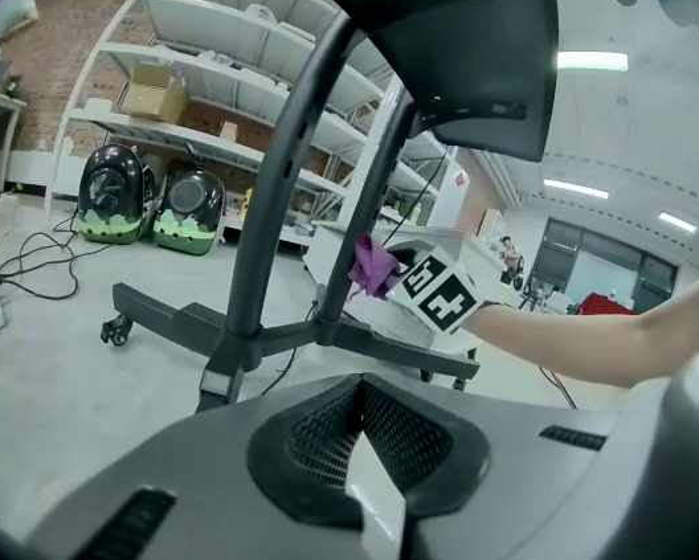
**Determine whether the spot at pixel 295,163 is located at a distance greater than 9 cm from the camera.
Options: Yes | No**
Yes

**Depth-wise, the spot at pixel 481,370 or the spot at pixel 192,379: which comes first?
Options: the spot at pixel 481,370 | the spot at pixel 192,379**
the spot at pixel 192,379

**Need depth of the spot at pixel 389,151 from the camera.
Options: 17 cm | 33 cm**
33 cm

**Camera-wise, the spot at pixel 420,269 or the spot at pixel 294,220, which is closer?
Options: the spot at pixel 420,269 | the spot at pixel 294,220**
the spot at pixel 420,269

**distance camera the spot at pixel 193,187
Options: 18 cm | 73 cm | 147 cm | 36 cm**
73 cm

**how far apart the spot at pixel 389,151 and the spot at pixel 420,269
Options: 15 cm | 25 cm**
25 cm

